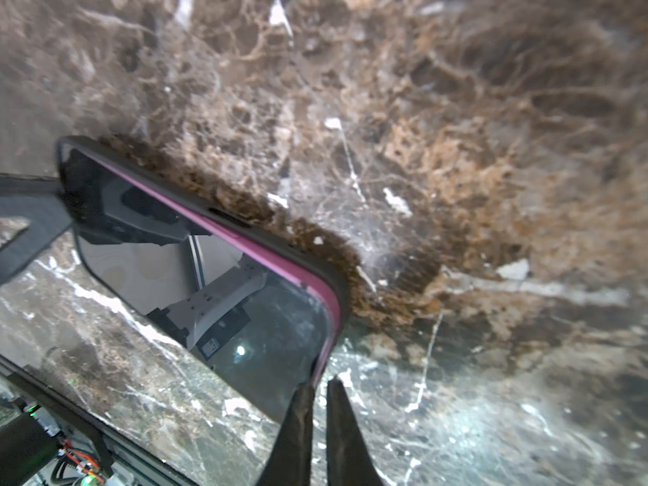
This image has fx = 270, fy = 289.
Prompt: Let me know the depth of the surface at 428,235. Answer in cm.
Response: 8.1 cm

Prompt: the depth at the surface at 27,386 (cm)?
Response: 33.5 cm

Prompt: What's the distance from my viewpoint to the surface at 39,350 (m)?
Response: 0.284 m

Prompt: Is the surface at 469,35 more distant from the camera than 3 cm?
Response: yep

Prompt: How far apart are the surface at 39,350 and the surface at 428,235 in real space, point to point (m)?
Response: 0.404 m

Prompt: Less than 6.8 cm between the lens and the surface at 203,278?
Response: nope

